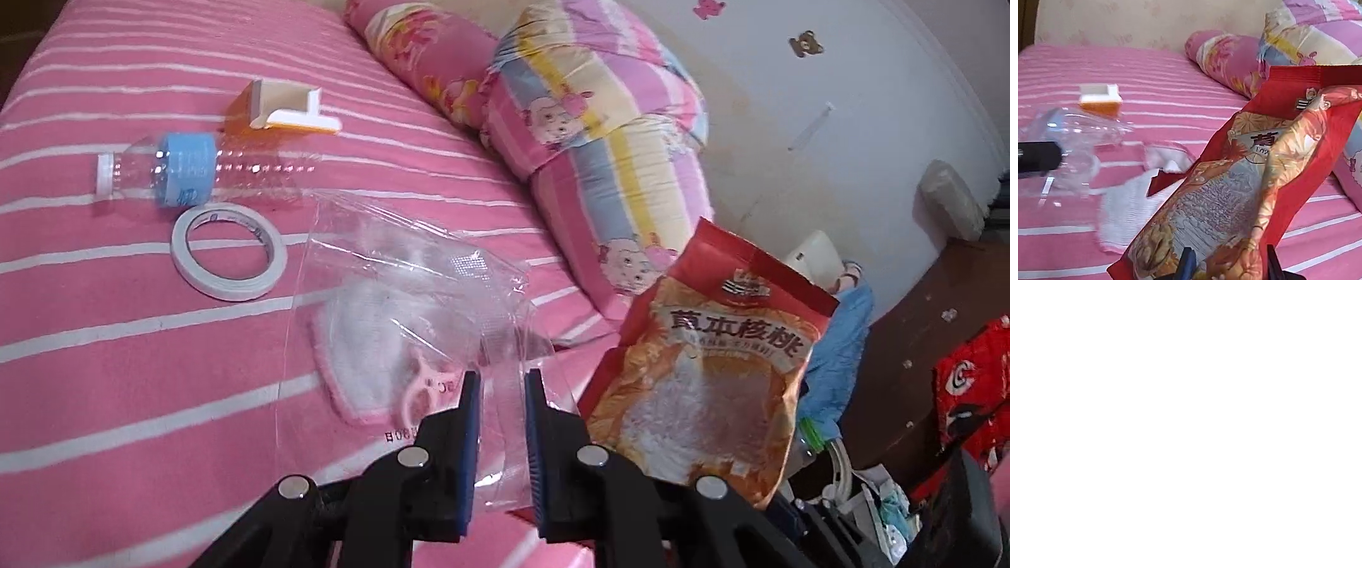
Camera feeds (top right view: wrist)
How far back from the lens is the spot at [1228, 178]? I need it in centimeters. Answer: 14.8
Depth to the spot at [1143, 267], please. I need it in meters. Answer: 0.134
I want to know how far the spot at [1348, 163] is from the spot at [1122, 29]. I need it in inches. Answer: 57.6
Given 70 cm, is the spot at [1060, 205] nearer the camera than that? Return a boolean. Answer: True
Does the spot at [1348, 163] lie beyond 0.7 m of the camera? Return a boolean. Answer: False
